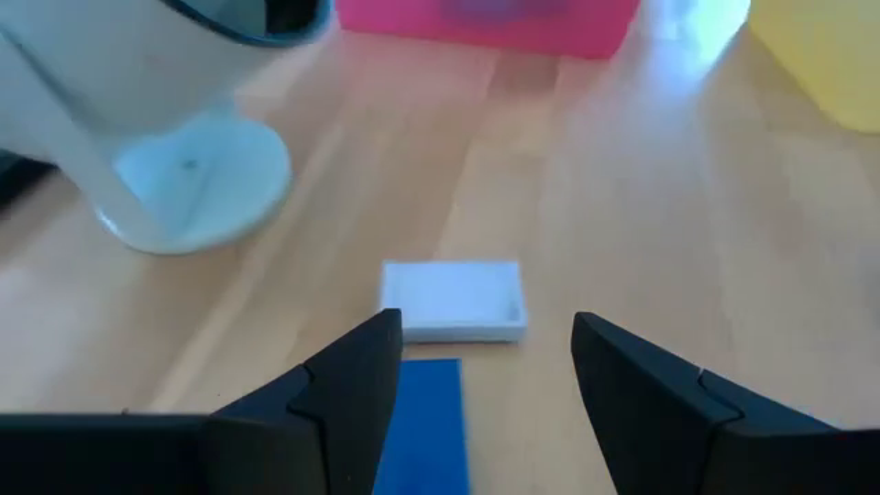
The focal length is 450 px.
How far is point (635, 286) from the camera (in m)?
0.215
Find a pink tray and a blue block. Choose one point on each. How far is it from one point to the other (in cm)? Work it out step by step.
Pink tray: at (575, 28), depth ≈ 32.7 cm
Blue block: at (422, 465), depth ≈ 14.9 cm
Difference in the image plane ≈ 25.9 cm
Depth difference = 32.7 - 14.9 = 17.8 cm
Straight-line distance = √(difference in the image plane² + depth difference²) = √(25.9² + 17.8²) = 31.4 cm
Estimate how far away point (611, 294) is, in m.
0.212
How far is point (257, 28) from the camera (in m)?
0.185
